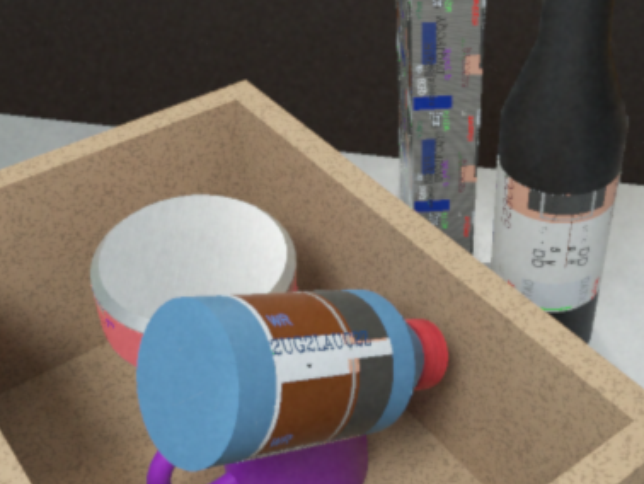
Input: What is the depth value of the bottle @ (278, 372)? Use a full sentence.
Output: From the viewpoint of this photo, the bottle @ (278, 372) is 29.4cm away.
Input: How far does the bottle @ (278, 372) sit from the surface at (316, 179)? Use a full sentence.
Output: A string stretched from the surface at (316, 179) to the bottle @ (278, 372) would measure 16.5cm.
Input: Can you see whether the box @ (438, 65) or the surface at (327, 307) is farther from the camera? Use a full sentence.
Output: Between the box @ (438, 65) and the surface at (327, 307), the one lying at greater depth is the box @ (438, 65).
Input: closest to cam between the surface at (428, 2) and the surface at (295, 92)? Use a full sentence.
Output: Comparing the surface at (428, 2) with the surface at (295, 92), the nearer to the camera is the surface at (428, 2).
